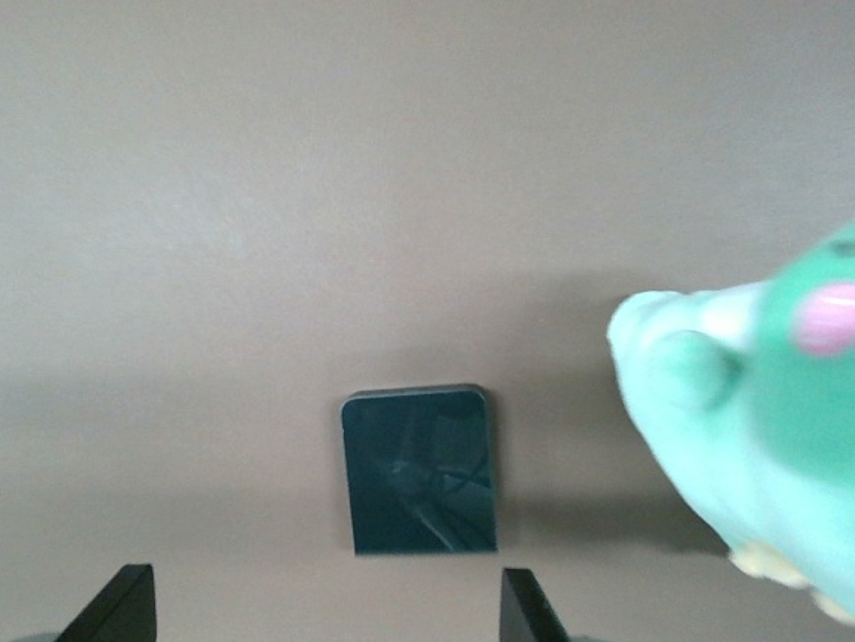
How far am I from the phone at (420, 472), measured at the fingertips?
~13.2 centimeters
